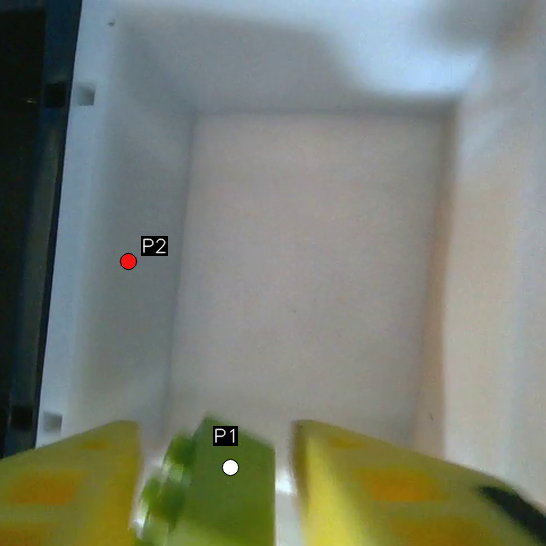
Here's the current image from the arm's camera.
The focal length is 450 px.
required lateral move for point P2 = left
